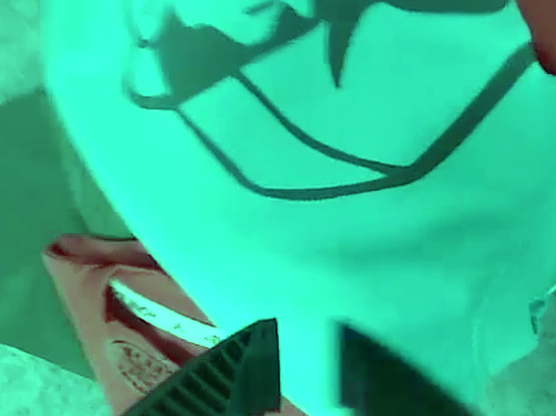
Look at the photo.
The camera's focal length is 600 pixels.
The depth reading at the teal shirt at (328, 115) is 235mm.
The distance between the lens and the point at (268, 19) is 244mm.
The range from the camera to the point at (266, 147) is 240mm.
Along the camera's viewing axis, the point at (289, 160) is 236mm out.
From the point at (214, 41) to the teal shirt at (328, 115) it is 58mm.
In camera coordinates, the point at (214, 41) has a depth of 251mm.
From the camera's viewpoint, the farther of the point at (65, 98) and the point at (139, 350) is the point at (65, 98).
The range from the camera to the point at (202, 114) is 248mm.
